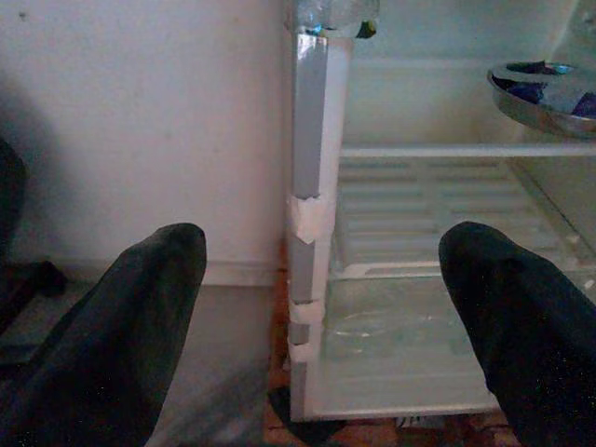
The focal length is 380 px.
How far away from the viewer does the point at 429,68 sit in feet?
1.779

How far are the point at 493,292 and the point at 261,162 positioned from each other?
2.372 feet

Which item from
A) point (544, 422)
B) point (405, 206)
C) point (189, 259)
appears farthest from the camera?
point (405, 206)

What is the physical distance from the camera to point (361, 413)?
599mm

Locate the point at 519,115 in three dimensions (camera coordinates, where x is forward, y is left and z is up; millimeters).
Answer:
(404, -235, 117)

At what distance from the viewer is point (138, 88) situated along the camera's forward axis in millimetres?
667

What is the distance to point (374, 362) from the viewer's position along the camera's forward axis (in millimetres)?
630

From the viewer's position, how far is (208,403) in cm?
82.1

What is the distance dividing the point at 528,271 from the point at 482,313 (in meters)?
0.014

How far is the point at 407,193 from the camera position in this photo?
0.555 meters

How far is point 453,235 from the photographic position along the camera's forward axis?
96 mm

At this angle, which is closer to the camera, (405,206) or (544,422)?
(544,422)

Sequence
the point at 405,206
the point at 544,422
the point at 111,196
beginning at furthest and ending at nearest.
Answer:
1. the point at 111,196
2. the point at 405,206
3. the point at 544,422

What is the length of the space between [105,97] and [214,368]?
0.618m

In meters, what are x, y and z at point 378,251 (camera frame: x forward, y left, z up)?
(0.480, -0.097, -0.035)

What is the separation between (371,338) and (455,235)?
0.567m

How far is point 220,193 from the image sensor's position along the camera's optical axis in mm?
828

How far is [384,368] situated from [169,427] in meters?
0.483

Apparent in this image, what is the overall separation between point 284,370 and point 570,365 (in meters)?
0.639

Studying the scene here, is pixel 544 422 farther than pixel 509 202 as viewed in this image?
No

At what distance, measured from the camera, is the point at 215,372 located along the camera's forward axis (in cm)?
86.6

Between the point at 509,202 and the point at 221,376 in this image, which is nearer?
the point at 509,202

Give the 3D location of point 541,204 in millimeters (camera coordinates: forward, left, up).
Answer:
(549, -351, 29)
